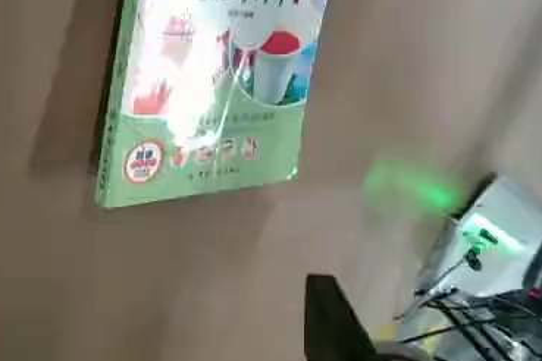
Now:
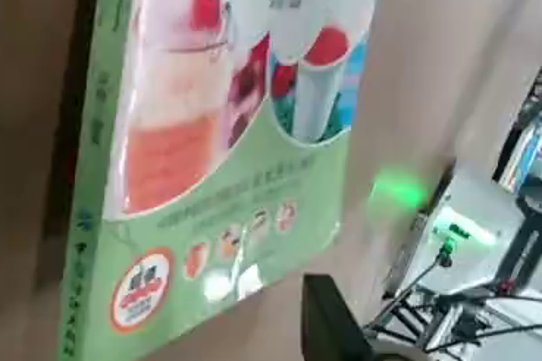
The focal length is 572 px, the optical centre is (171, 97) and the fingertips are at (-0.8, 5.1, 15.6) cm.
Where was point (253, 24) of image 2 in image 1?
[216, 24]
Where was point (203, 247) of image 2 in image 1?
[185, 150]
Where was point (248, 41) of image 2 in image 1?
[214, 33]
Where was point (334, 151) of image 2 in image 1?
[291, 114]
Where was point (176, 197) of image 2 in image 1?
[165, 113]
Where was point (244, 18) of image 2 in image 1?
[209, 20]
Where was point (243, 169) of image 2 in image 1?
[214, 109]
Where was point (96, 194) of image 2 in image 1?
[117, 100]
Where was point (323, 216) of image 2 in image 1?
[285, 158]
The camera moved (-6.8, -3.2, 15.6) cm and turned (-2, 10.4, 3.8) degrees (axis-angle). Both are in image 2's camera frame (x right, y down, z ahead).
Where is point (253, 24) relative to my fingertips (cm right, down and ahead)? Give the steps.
Same point in image 1: (216, 24)
Lens distortion: small
Corrected for the turn = (216, 24) rotated by (2, -10.4, -3.8) degrees = (106, 4)
Disparity in x = 106 - 253 = -147 px
Pixels from centre = 106 - 171 = -65 px
Depth = (focal length * move right - pixels from centre * move ahead) / disparity = (572 * (-6.8) - (-65) * 15.6) / (-147) = (-3889.6 - (-1014)) / (-147) = -2875.6 / (-147) = 19.6 cm
Right of the camera = (x - centre x) * depth / focal length = (253 - 171) * 19.6 / 572 = 2.8 cm
Down from the camera = (y - centre y) * depth / focal length = (24 - 97) * 19.6 / 572 = -2.5 cm
Offset = (right, down, depth) - fingertips = (2.8, -2.5, 19.6) - (-0.8, 5.1, 15.6) = (3.6, -7.6, 4.0) cm
Between the fingers? no
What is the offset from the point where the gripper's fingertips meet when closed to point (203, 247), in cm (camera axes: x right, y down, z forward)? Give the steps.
Same point in image 1: (185, 150)
Lens distortion: small
Corrected for the turn = (185, 150) rotated by (2, -10.4, -3.8) degrees = (83, 133)
Disparity in x = 83 - 203 = -120 px
Pixels from centre = 83 - 171 = -88 px
Depth = (focal length * move right - pixels from centre * move ahead) / disparity = (572 * (-6.8) - (-88) * 15.6) / (-120) = (-3889.6 - (-1372.8)) / (-120) = -2516.8 / (-120) = 21.0 cm
Right of the camera = (x - centre x) * depth / focal length = (203 - 171) * 21.0 / 572 = 1.2 cm
Down from the camera = (y - centre y) * depth / focal length = (247 - 97) * 21.0 / 572 = 5.5 cm
Offset = (right, down, depth) - fingertips = (1.2, 5.5, 21.0) - (-0.8, 5.1, 15.6) = (2.0, 0.4, 5.4) cm
Between the fingers? no
